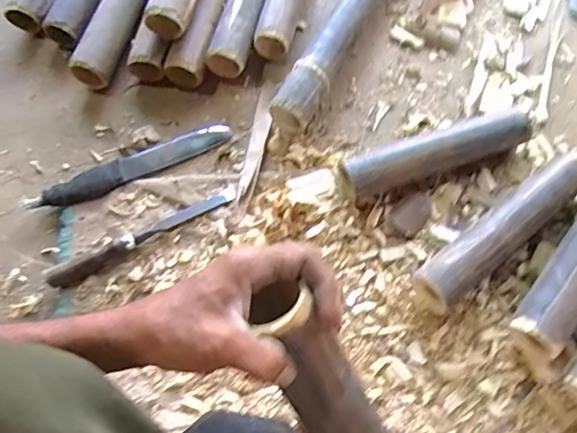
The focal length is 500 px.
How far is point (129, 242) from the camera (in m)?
0.630
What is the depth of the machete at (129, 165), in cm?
68.2
